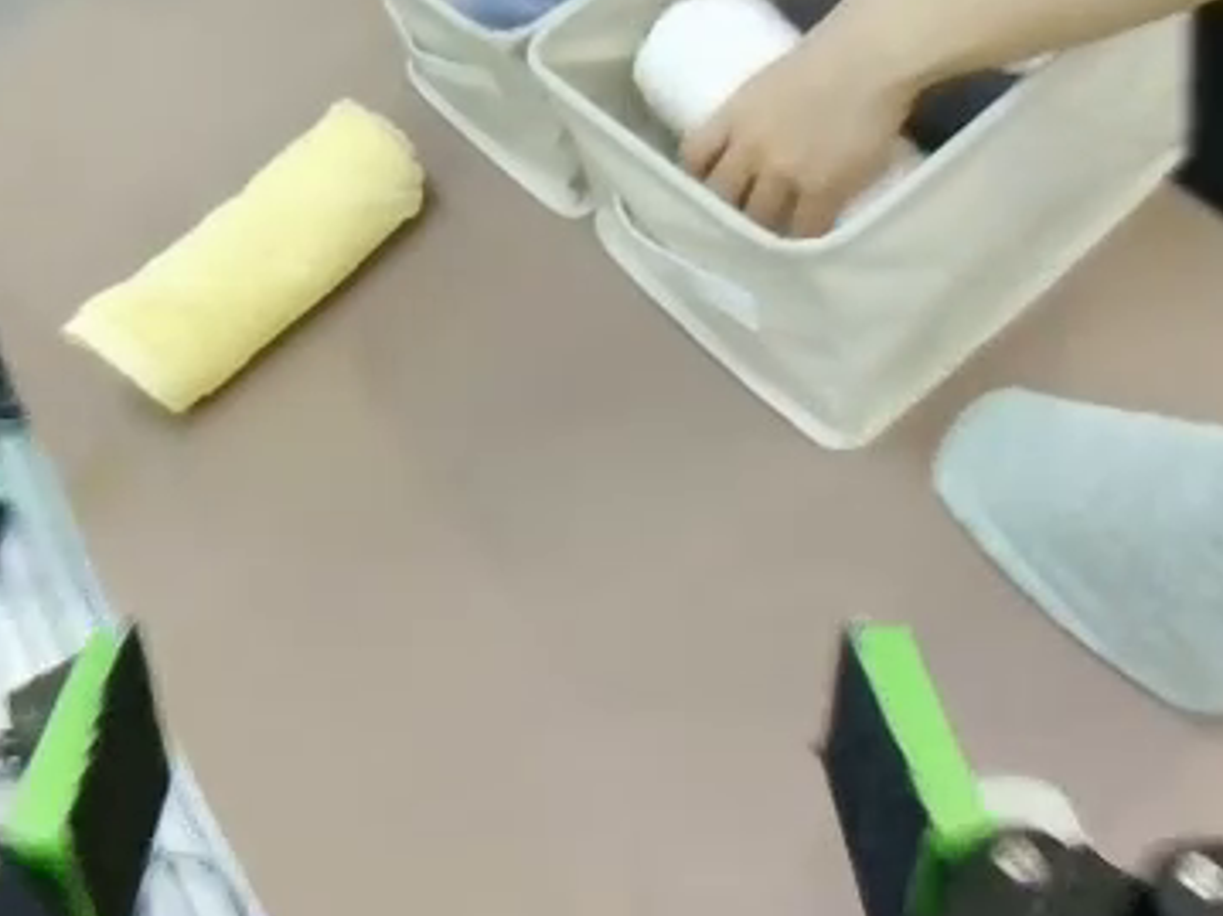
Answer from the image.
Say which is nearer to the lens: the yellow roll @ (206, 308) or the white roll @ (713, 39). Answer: In the comparison between the yellow roll @ (206, 308) and the white roll @ (713, 39), the closer to the camera is the white roll.
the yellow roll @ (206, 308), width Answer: The yellow roll @ (206, 308) has a width of 3.2 in.
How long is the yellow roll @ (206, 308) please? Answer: The object referred to as the yellow roll @ (206, 308) is roughly 8.5 in long.
